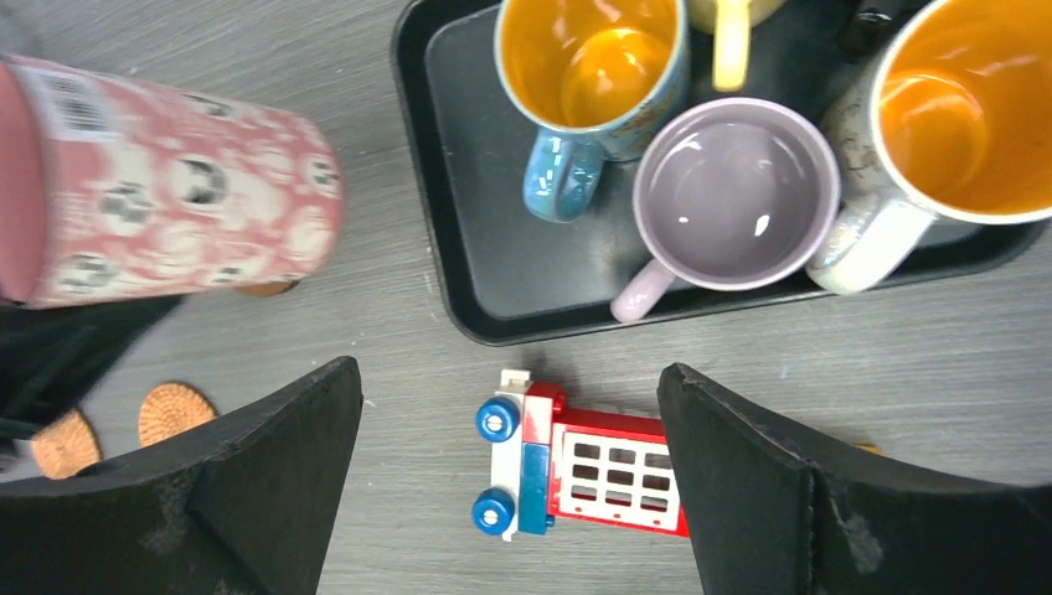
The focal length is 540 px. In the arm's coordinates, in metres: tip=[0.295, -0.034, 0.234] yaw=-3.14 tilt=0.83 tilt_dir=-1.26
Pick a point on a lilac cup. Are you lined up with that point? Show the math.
Lilac cup: pixel (736, 192)
Spot straight below the gripper: (617, 301)
Error right in the image ≈ 0.072 m
Error up in the image ≈ 0.069 m
Image right, in the arm's axes = (cos(yaw), sin(yaw)) = (cos(-3.14), sin(-3.14)) = (-1.000, -0.002)
Image up, in the arm's axes = (-sin(yaw), cos(yaw)) = (0.002, -1.000)
Move = error right · image right + error up · image up = 0.072 · (-1.000, -0.002) + 0.069 · (0.002, -1.000) = (-0.072, -0.069) m
Goal = tip + move = (0.295, -0.034) + (-0.072, -0.069) = (0.223, -0.103) m
Length of the move = √((-0.072)² + (-0.069)²) = 0.100 m
Lined up (within 0.02 m)? 0.100 ≥ 0.02, so no
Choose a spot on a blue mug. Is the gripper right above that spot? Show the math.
Blue mug: pixel (593, 56)
Spot straight below the gripper: (617, 301)
Error right in the image ≈ -0.016 m
Error up in the image ≈ 0.157 m
Image right, in the arm's axes = (cos(yaw), sin(yaw)) = (cos(-3.14), sin(-3.14)) = (-1.000, -0.002)
Image up, in the arm's axes = (-sin(yaw), cos(yaw)) = (0.002, -1.000)
Move = error right · image right + error up · image up = -0.016 · (-1.000, -0.002) + 0.157 · (0.002, -1.000) = (0.016, -0.157) m
Goal = tip + move = (0.295, -0.034) + (0.016, -0.157) = (0.311, -0.191) m
Length of the move = √(0.016² + (-0.157)²) = 0.158 m
Lined up (within 0.02 m)? 0.158 ≥ 0.02, so no
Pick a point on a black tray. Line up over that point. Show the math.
Black tray: pixel (535, 273)
Spot straight below the gripper: (617, 301)
Error right in the image ≈ -0.058 m
Error up in the image ≈ 0.018 m
Image right, in the arm's axes = (cos(yaw), sin(yaw)) = (cos(-3.14), sin(-3.14)) = (-1.000, -0.002)
Image up, in the arm's axes = (-sin(yaw), cos(yaw)) = (0.002, -1.000)
Move = error right · image right + error up · image up = -0.058 · (-1.000, -0.002) + 0.018 · (0.002, -1.000) = (0.058, -0.018) m
Goal = tip + move = (0.295, -0.034) + (0.058, -0.018) = (0.353, -0.052) m
Length of the move = √(0.058² + (-0.018)²) = 0.061 m
Lined up before moving (within 0.02 m)? 0.061 ≥ 0.02, so no
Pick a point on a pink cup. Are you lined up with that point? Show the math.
Pink cup: pixel (173, 189)
Spot straight below the gripper: (617, 301)
Error right in the image ≈ -0.132 m
Error up in the image ≈ 0.055 m
Image right, in the arm's axes = (cos(yaw), sin(yaw)) = (cos(-3.14), sin(-3.14)) = (-1.000, -0.002)
Image up, in the arm's axes = (-sin(yaw), cos(yaw)) = (0.002, -1.000)
Move = error right · image right + error up · image up = -0.132 · (-1.000, -0.002) + 0.055 · (0.002, -1.000) = (0.132, -0.055) m
Goal = tip + move = (0.295, -0.034) + (0.132, -0.055) = (0.427, -0.089) m
Length of the move = √(0.132² + (-0.055)²) = 0.143 m
Lined up (within 0.02 m)? 0.143 ≥ 0.02, so no
